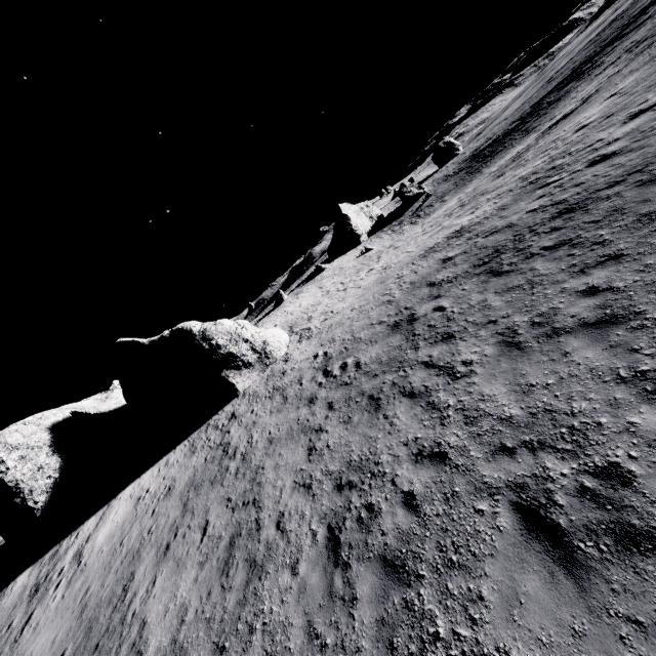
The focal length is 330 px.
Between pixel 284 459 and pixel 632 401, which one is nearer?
pixel 632 401

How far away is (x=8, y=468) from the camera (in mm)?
18391

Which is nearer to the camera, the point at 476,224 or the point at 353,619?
the point at 353,619

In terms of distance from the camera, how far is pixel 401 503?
20.9 feet

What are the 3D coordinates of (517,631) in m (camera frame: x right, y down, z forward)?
(2.19, 3.52, 3.80)

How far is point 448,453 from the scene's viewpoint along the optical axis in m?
6.47

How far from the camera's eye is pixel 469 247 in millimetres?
14516

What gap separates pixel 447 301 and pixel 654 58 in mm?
18878

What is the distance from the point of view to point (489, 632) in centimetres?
397

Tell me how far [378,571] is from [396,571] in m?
0.37

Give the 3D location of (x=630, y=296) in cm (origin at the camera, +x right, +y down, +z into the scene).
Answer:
(569, -59, 616)

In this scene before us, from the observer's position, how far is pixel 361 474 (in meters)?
7.88

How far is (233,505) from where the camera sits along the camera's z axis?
36.1 ft

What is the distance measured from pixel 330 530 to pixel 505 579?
3875mm

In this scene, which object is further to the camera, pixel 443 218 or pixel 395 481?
pixel 443 218

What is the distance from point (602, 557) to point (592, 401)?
7.56ft

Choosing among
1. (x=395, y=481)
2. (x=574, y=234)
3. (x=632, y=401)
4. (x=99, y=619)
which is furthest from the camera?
(x=99, y=619)

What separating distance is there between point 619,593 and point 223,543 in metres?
9.39

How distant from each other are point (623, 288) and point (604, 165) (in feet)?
24.8

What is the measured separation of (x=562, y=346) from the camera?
6461 mm

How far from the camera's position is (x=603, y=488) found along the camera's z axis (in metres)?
4.25

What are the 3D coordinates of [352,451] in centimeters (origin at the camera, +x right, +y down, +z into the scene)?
(65, 333, 885)

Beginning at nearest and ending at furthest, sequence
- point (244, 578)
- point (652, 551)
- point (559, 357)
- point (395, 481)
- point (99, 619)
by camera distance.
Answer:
point (652, 551) < point (559, 357) < point (395, 481) < point (244, 578) < point (99, 619)
